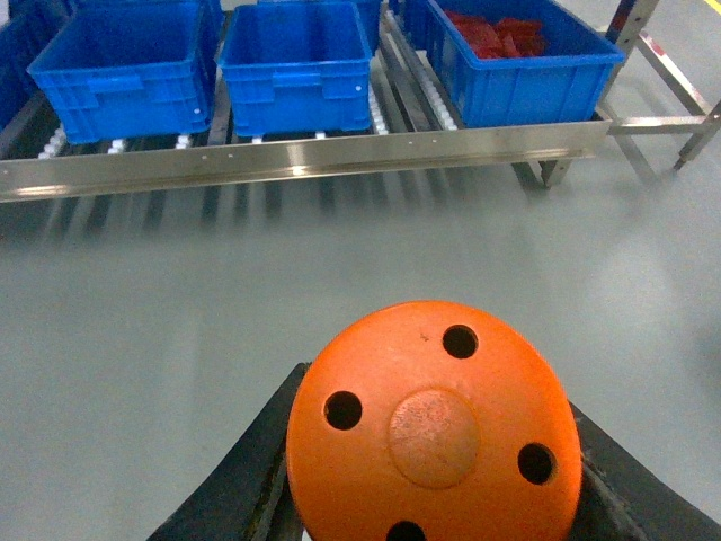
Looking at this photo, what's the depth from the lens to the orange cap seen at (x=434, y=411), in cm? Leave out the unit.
6.8

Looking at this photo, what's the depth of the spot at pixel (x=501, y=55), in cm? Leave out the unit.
120.2

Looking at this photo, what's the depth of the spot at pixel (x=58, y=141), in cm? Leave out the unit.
105.1

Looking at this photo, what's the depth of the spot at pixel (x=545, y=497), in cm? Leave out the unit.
6.6

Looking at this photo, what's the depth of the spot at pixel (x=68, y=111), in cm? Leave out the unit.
97.1

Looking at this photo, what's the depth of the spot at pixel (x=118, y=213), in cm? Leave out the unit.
136.1

